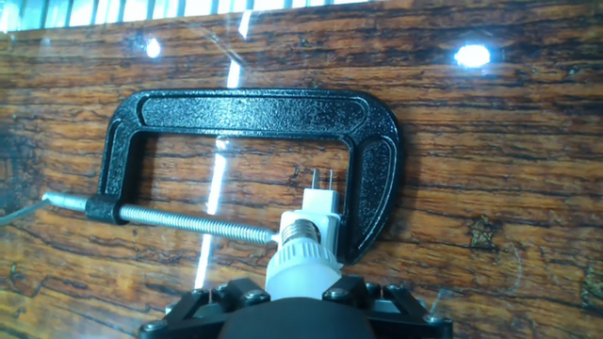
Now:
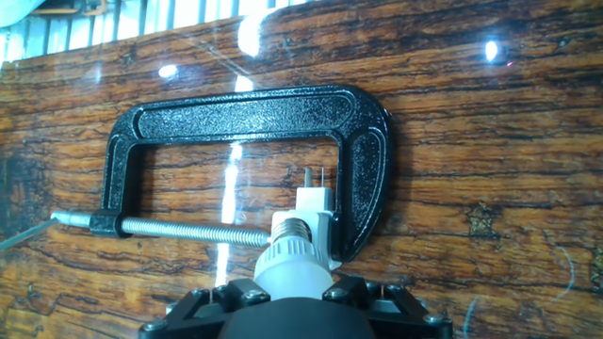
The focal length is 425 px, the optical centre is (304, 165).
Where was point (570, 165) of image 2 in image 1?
[570, 187]
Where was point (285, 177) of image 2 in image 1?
[291, 176]
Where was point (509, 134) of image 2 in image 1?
[514, 153]
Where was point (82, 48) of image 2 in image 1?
[84, 26]
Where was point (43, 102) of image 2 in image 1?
[38, 77]
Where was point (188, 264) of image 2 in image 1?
[186, 255]
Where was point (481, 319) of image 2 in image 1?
[476, 327]
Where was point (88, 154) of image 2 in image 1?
[84, 136]
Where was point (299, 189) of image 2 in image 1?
[306, 190]
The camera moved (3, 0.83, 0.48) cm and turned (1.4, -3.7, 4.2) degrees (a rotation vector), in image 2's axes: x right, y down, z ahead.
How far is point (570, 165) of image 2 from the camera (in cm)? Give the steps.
Match in image 1: (570, 187)
Lens distortion: small
Corrected for the turn = (570, 187) rotated by (-1.4, 3.7, -4.2) degrees = (611, 177)
Parallax in x = 611 - 570 = 41 px
Pixels from centre = 611 - 304 = 307 px
Depth = (focal length * move right - pixels from centre * move ahead) / parallax = (425 * 3 - 307 * 0.48) / 41 = (1275 - 147.36) / 41 = 1127.64 / 41 = 27.5 cm
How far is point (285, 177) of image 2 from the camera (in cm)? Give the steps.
Match in image 1: (291, 176)
Lens distortion: small
Corrected for the turn = (291, 176) rotated by (-1.4, 3.7, -4.2) degrees = (320, 186)
Parallax in x = 320 - 285 = 35 px
Pixels from centre = 320 - 304 = 16 px
Depth = (focal length * move right - pixels from centre * move ahead) / parallax = (425 * 3 - 16 * 0.48) / 35 = (1275 - 7.68) / 35 = 1267.32 / 35 = 36.2 cm
